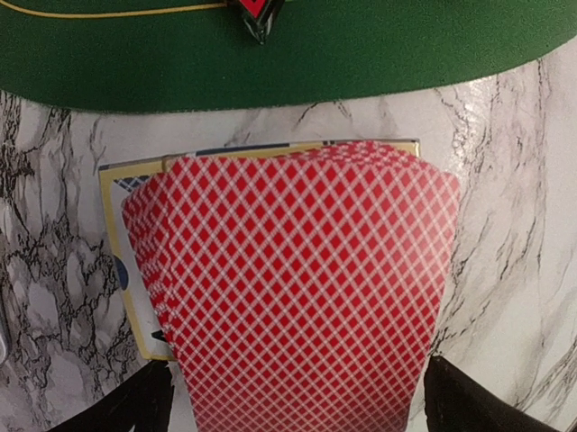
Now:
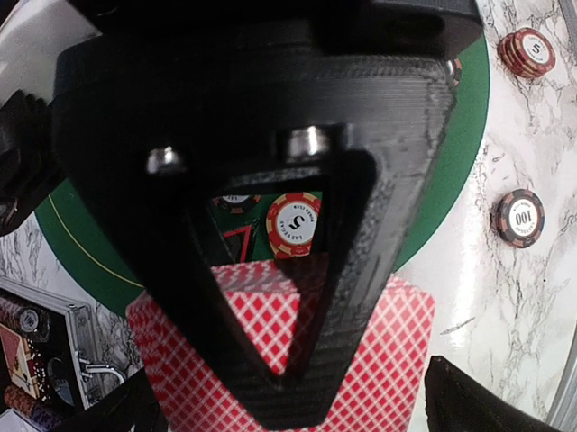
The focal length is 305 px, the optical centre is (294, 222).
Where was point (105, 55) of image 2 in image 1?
moved
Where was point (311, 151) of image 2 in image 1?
out of view
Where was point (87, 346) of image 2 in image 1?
out of view
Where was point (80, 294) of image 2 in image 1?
out of view
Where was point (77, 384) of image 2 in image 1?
out of view
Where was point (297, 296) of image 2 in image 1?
moved
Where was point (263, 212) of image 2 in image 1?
out of view
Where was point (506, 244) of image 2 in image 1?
out of view
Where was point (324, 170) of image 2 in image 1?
out of view
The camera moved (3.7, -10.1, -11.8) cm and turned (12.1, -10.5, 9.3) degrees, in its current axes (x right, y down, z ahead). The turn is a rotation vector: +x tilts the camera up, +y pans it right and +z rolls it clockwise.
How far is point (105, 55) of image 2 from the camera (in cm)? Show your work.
In image 1: it moved, so can't triangulate
Depth ≈ 3.6 cm
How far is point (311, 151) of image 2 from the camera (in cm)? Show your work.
In image 1: out of view, so can't triangulate
Depth ≈ 4.3 cm
